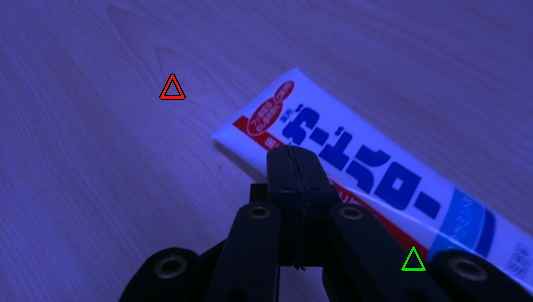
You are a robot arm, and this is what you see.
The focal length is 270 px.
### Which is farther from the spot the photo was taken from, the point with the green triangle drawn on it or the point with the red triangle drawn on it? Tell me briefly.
The point with the red triangle drawn on it, by depth.

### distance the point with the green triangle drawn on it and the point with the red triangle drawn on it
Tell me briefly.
Roughly 146 mm in a straight line.

